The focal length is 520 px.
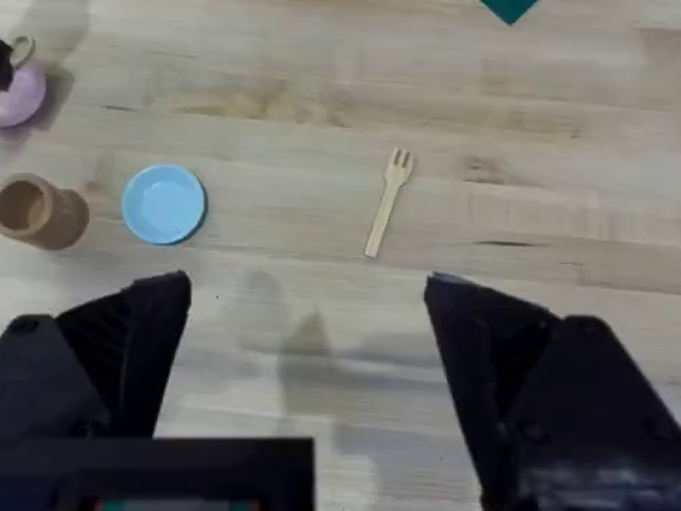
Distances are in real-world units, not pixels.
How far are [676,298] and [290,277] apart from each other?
1.170 feet

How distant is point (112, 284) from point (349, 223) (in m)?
0.23

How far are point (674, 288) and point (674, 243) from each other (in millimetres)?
43

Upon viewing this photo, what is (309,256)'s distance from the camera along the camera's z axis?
49.0 cm

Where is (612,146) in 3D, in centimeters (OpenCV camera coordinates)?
(26.3, -10.6, 52.2)

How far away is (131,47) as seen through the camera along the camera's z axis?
0.52 metres

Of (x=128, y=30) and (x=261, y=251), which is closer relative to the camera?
(x=261, y=251)

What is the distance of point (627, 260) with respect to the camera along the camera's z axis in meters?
0.50

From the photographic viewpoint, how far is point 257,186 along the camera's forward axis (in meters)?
0.50

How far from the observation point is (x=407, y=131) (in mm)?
516

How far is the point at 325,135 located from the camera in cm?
51.1

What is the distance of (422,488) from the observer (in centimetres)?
46.1

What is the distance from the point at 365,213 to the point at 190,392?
232 mm

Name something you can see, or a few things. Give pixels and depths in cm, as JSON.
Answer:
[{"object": "fork", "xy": [386, 202], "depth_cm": 49.7}, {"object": "container", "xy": [36, 210], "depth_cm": 46.1}]

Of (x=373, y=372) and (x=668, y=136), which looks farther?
(x=668, y=136)

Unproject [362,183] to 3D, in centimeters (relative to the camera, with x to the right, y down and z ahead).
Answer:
(2.1, -7.0, 50.5)

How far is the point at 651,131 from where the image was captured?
0.53 meters

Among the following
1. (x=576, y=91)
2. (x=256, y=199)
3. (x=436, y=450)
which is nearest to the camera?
(x=436, y=450)
